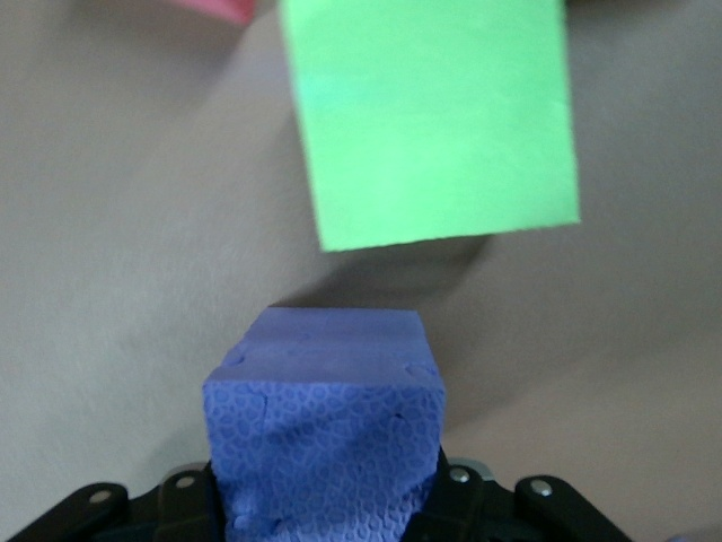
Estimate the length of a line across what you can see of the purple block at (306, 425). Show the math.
Physical size ≈ 5.6 cm
Edges: (207, 425), (441, 425)
Size in the image = 441 − 207 = 234 px
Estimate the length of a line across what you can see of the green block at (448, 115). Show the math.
Physical size ≈ 5.9 cm
Edges: (300, 126), (569, 107)
Size in the image = √((569 − 300)² + (126 − 107)²) = 270 px
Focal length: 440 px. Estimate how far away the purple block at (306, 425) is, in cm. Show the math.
Depth = focal length × physical size ÷ size in the image = 440 × 5.6 ÷ 234 = 10.5 cm
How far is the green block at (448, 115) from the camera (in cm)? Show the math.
Depth = focal length × physical size ÷ size in the image = 440 × 5.9 ÷ 270 = 9.6 cm
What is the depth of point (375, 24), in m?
0.093
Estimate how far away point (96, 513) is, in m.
0.098
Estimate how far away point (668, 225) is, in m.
0.158
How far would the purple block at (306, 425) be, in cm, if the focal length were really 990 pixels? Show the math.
Depth = focal length × physical size ÷ size in the image = 990 × 5.6 ÷ 234 = 23.7 cm
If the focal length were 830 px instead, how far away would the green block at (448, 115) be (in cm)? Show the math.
Depth = focal length × physical size ÷ size in the image = 830 × 5.9 ÷ 270 = 18.1 cm
